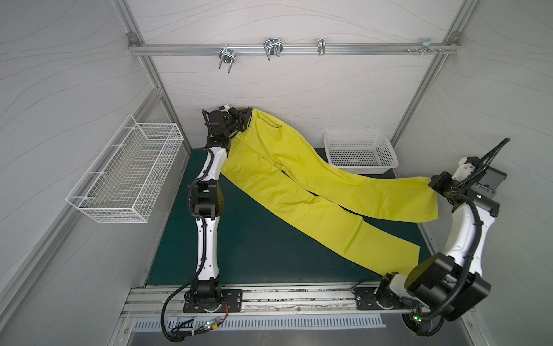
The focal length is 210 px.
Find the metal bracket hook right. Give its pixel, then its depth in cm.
(427, 47), 77.7 cm
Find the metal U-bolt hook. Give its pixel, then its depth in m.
(228, 55), 0.799 m
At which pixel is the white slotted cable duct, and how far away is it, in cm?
(367, 320), 72.1 cm
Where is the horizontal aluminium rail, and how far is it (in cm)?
(134, 49), 78.7 cm
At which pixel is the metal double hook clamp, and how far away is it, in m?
(274, 47), 0.781 m
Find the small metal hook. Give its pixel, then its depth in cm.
(322, 48), 80.0 cm
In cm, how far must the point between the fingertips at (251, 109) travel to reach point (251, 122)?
5.7
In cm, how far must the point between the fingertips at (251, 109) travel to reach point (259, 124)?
7.5
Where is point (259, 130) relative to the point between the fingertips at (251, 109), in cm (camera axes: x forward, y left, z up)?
2.7, -3.1, -9.0
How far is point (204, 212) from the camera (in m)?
0.676
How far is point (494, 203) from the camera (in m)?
0.512
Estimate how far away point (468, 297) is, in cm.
38.6
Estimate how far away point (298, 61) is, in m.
0.892
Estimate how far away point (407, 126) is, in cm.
110.8
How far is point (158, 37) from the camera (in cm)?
81.4
